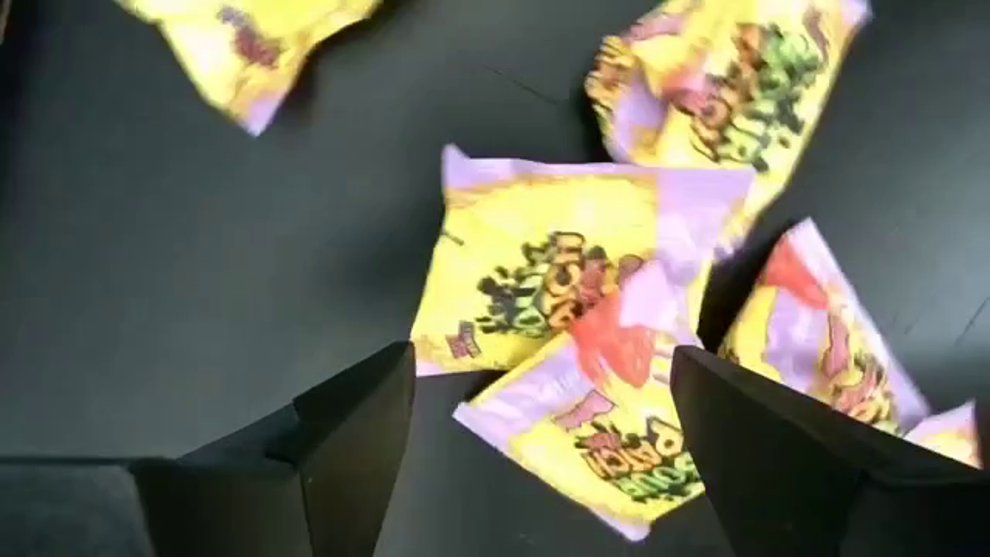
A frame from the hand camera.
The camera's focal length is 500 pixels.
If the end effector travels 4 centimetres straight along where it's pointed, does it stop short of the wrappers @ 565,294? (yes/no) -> No
